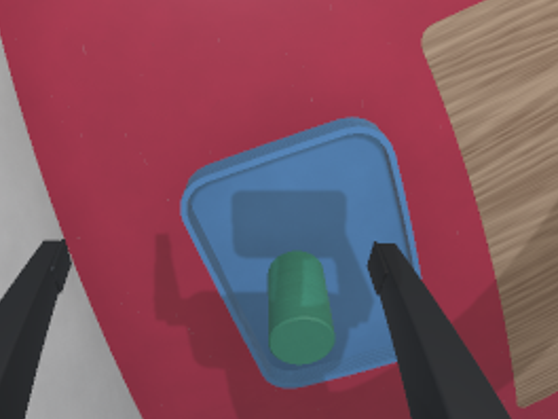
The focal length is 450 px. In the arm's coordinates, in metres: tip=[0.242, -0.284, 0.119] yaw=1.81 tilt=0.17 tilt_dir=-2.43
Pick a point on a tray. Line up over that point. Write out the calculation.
Tray: at (311, 219)
Where the gripper would land: (239, 122)
Error right in the picture: about 0.053 m
Error up in the picture: about -0.066 m
Picture right, in the arm's axes = (cos(yaw), sin(yaw)) = (cos(1.81), sin(1.81)) = (-0.237, 0.972)
Picture up, in the arm's axes = (-sin(yaw), cos(yaw)) = (-0.972, -0.237)
Move = error right * picture right + error up * picture up = 0.053 * (-0.237, 0.972) + (-0.066) * (-0.972, -0.237) = (0.052, 0.067) m
Target = tip + move = (0.242, -0.284) + (0.052, 0.067) = (0.294, -0.217) m
Distance to move = sqrt(0.052^2 + 0.067^2) = 0.085 m
Lined up before the move (within 0.02 m)? 0.085 >= 0.02, so no
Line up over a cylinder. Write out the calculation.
Cylinder: at (299, 310)
Where the gripper would land: (239, 122)
Error right in the picture: about 0.042 m
Error up in the picture: about -0.093 m
Picture right, in the arm's axes = (cos(yaw), sin(yaw)) = (cos(1.81), sin(1.81)) = (-0.237, 0.972)
Picture up, in the arm's axes = (-sin(yaw), cos(yaw)) = (-0.972, -0.237)
Move = error right * picture right + error up * picture up = 0.042 * (-0.237, 0.972) + (-0.093) * (-0.972, -0.237) = (0.080, 0.063) m
Target = tip + move = (0.242, -0.284) + (0.080, 0.063) = (0.322, -0.221) m
Distance to move = sqrt(0.080^2 + 0.063^2) = 0.102 m
Lined up before the move (within 0.02 m)? 0.102 >= 0.02, so no
